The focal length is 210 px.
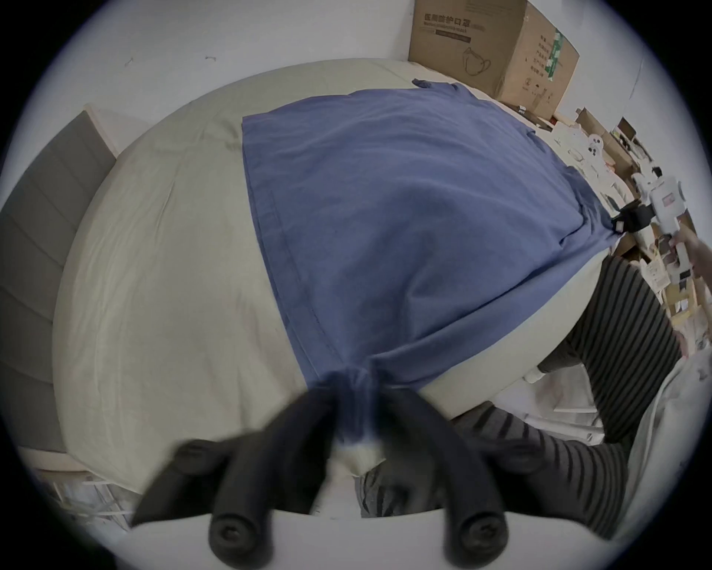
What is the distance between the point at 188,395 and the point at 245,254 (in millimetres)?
127

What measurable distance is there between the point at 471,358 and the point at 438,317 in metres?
0.041

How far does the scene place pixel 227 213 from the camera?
180mm

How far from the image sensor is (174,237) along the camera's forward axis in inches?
6.75

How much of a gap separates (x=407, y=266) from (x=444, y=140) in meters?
0.213

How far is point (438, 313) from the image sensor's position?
5.42 inches

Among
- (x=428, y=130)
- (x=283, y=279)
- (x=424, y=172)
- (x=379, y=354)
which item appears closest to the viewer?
(x=379, y=354)

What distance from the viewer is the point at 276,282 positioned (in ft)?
0.494

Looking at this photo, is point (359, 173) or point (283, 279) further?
point (359, 173)

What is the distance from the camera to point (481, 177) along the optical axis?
7.78 inches

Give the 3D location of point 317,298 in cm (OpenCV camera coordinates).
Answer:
(-2.6, 0.9, 14.2)

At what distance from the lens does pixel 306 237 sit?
0.162 metres

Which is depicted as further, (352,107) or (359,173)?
(352,107)

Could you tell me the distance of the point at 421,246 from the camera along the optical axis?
0.159m

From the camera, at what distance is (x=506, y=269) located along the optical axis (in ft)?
0.507

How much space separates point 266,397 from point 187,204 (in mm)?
236

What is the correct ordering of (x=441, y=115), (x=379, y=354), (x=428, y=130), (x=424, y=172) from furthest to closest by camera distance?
(x=441, y=115) → (x=428, y=130) → (x=424, y=172) → (x=379, y=354)

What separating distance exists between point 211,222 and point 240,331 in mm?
122

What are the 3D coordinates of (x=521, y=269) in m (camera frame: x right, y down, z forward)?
(0.154, -0.016, 0.156)

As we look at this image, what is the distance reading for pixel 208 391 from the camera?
0.389 ft

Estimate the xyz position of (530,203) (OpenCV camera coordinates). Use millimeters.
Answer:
(219, -104, 192)

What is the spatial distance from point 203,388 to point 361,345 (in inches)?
4.92

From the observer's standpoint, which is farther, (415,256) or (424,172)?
(424,172)
